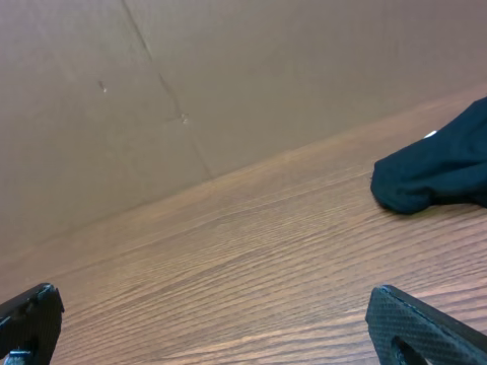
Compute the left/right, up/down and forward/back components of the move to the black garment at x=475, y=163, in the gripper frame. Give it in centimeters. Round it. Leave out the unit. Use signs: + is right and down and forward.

+27, +5, +25

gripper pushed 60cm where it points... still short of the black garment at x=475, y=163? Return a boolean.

false

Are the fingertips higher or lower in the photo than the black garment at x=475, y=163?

lower

